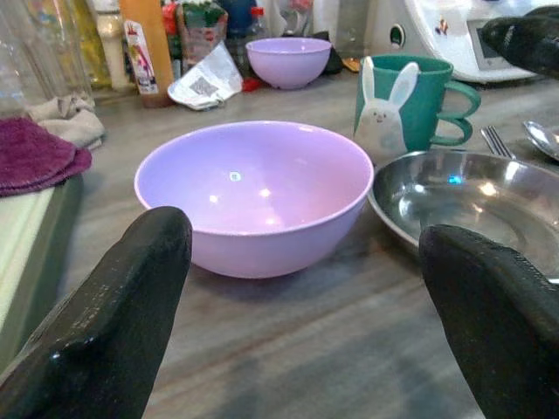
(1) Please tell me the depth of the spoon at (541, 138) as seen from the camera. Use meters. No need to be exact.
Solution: I'd estimate 0.35 m.
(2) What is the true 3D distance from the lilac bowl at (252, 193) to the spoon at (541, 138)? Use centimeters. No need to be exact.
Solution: They're about 30 cm apart.
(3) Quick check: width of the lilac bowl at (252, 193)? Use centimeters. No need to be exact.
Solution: I'd put it at 12 cm.
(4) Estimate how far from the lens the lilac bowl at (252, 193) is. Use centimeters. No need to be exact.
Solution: About 27 cm.
